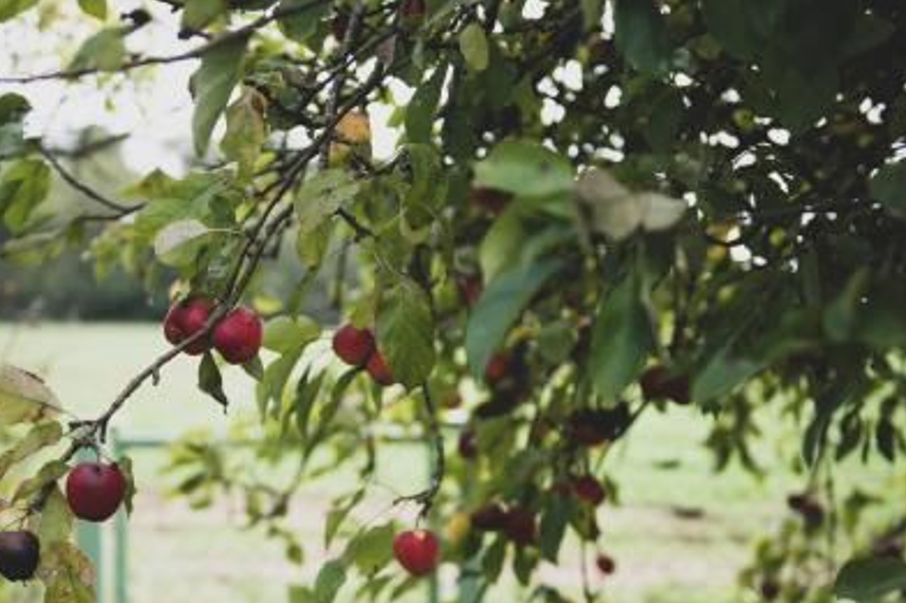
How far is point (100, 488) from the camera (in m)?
0.802
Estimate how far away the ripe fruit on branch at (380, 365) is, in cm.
104.4
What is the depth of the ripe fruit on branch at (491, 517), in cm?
144.5
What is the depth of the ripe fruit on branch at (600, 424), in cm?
145.3
